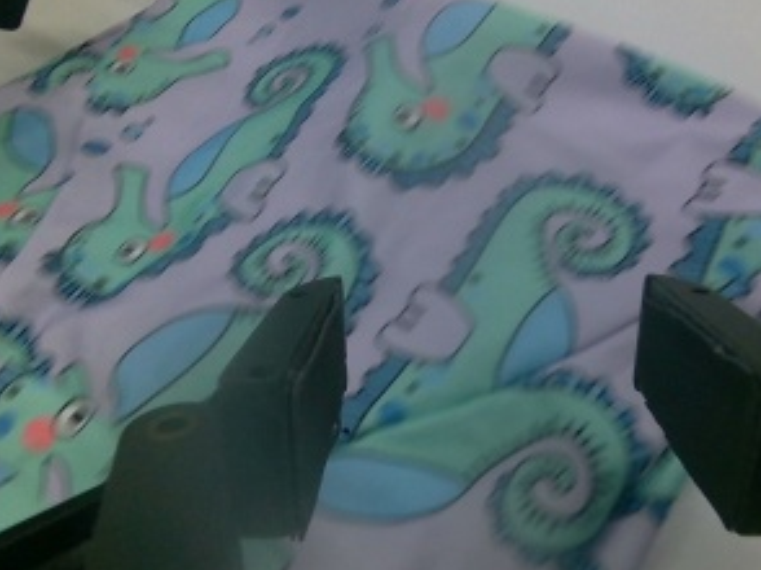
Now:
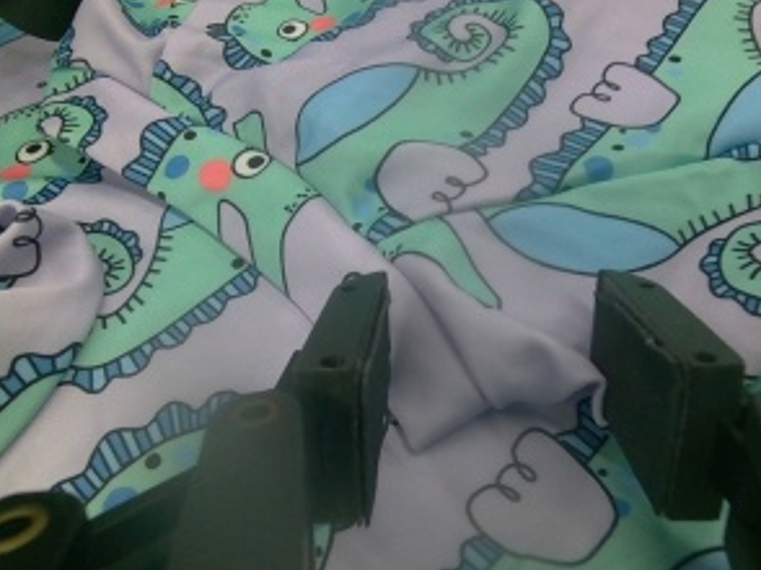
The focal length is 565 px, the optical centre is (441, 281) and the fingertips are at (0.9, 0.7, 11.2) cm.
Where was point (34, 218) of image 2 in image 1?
out of view
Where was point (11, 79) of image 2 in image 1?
out of view
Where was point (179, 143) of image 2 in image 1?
[5, 398]
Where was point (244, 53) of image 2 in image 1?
[77, 285]
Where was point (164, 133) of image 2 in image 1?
out of view
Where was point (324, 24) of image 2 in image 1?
[162, 244]
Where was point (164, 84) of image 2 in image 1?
out of view
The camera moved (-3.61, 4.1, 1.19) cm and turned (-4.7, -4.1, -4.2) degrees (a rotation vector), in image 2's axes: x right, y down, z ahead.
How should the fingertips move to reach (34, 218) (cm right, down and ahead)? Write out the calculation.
In image 1: out of view, so can't triangulate
Estimated depth ≈ 12.0 cm
Right of the camera = (x − centre x) × depth / focal length = (34 − 441) × 12.0 / 565 = -8.6 cm
Down from the camera = (y − centre y) × depth / focal length = (218 − 281) × 12.0 / 565 = -1.3 cm
From the fingertips = (right, down, depth) − fingertips = (-8.6, -1.3, 12.0) − (0.9, 0.7, 11.2) = (-9.5, -2.0, 0.8) cm
Would the fingertips close on that exact spot? no
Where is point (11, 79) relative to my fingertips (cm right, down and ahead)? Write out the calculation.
In image 1: out of view, so can't triangulate
Estimated depth ≈ 17.0 cm
Right of the camera ≈ -13.1 cm
Down from the camera ≈ -6.2 cm
From the fingertips = (right, down, depth) − fingertips = (-13.1, -6.2, 17.0) − (0.9, 0.7, 11.2) = (-14.0, -6.9, 5.8) cm
Would the fingertips close on that exact spot? no
